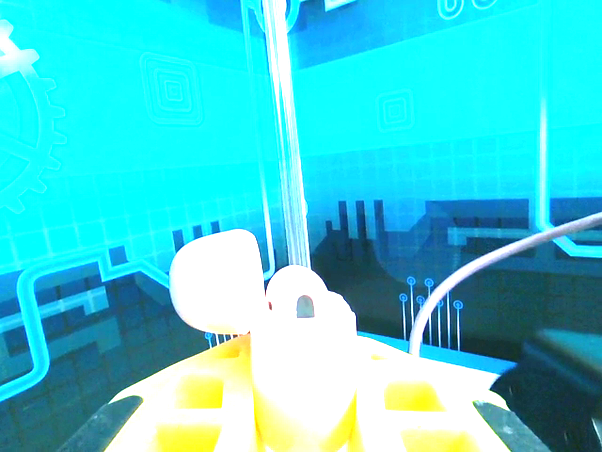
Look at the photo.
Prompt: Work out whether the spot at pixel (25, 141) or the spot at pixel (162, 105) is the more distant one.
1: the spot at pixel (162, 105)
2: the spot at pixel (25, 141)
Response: 1

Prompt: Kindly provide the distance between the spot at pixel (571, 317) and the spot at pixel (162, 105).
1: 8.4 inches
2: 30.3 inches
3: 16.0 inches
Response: 2

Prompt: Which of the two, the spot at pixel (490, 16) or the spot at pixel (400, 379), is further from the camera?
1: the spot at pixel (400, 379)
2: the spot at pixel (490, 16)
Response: 2

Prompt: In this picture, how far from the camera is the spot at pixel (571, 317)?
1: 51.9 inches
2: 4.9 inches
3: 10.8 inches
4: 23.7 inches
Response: 4

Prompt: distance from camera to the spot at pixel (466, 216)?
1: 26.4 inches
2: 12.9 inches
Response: 1

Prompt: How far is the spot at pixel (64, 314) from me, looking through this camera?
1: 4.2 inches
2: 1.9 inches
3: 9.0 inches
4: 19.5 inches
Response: 4

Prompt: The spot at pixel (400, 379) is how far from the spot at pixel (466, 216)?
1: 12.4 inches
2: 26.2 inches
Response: 2

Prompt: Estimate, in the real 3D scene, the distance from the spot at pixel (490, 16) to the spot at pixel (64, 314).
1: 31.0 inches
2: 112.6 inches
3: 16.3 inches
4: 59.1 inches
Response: 1

